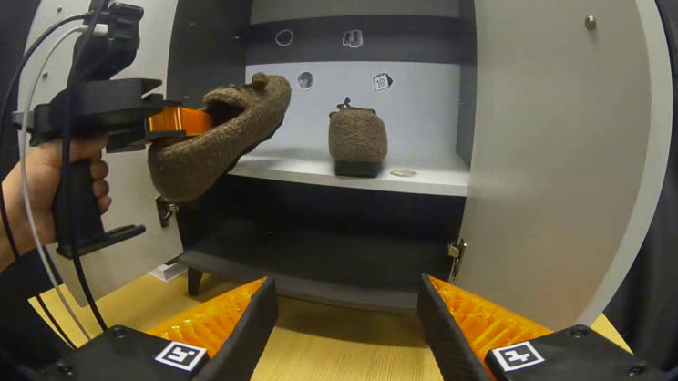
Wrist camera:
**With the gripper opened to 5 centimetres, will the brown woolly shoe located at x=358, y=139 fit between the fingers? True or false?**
false

